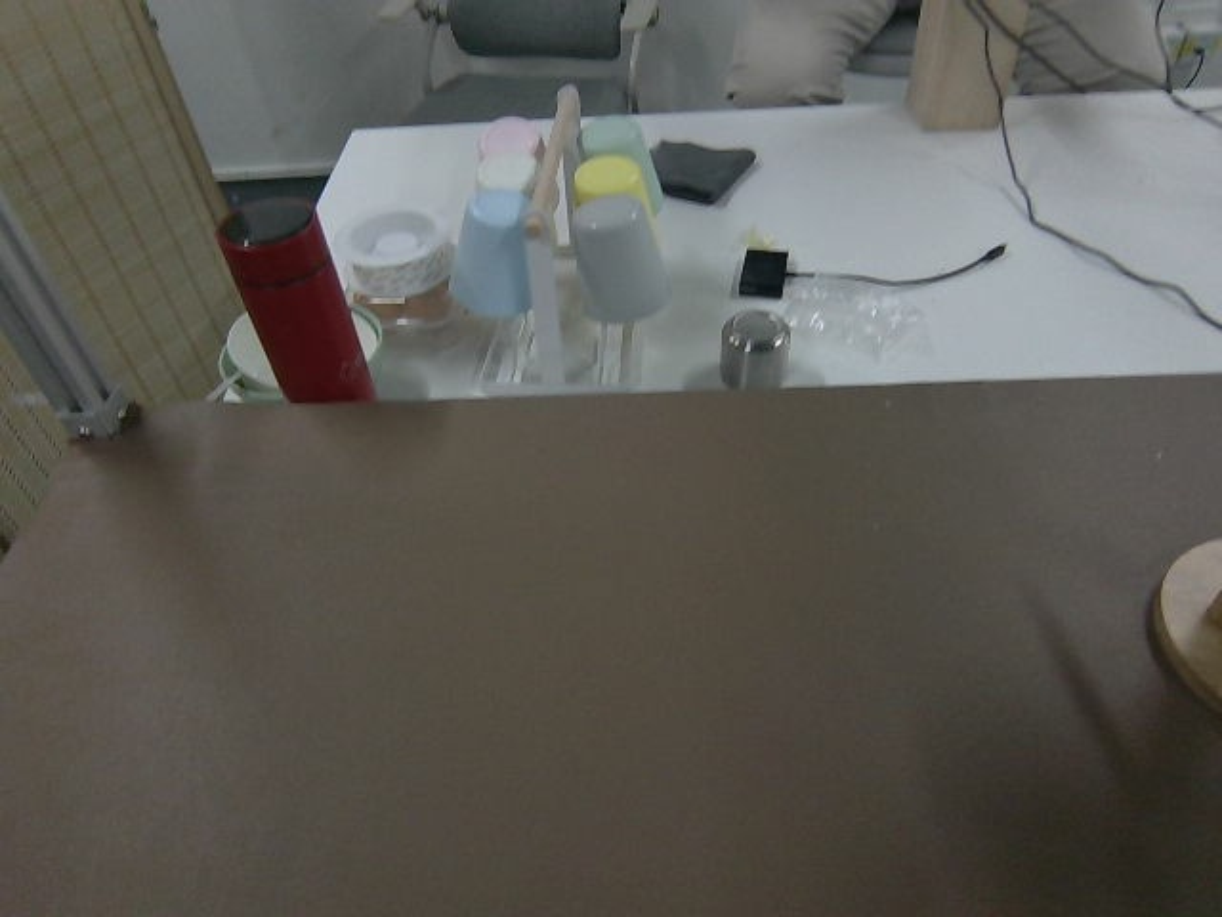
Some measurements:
Input: In the real world, how long is the cup at (x=621, y=268) in cm?
Output: 9.4
Input: width of the cup at (x=621, y=268) in cm?
Output: 6.3
Input: Checking: how far is the cup at (x=621, y=268) from my camera right now in cm?
Output: 67.9
